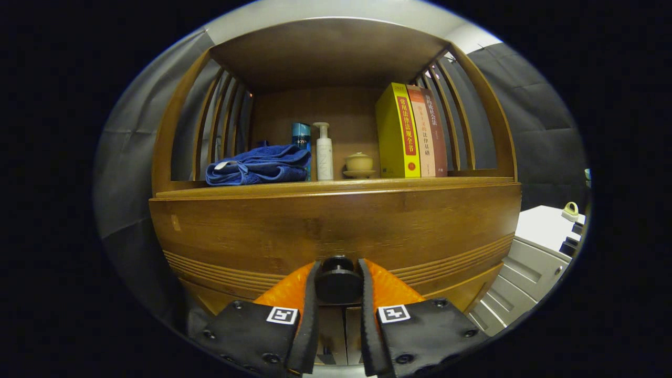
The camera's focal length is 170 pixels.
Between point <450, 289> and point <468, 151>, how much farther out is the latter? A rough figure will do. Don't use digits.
One hundred thirty-six millimetres.
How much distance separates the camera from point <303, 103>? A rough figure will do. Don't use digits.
Five hundred eight millimetres.
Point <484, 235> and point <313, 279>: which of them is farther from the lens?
Point <484, 235>.
